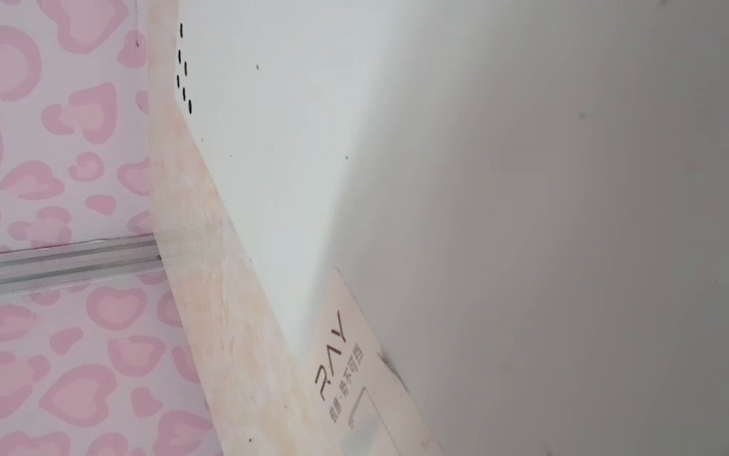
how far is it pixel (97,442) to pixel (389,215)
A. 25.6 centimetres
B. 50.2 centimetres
B. 50.2 centimetres
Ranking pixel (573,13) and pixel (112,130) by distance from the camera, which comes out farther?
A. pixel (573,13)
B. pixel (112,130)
B. pixel (112,130)
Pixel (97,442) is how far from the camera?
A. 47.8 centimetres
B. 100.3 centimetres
A. 47.8 centimetres
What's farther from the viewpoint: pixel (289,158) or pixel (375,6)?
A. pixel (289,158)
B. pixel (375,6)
A. pixel (289,158)
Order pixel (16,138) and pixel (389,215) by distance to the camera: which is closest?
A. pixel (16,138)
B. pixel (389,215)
B. pixel (389,215)
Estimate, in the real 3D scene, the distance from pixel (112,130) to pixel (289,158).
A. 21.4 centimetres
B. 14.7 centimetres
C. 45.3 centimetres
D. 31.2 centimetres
C. 45.3 centimetres
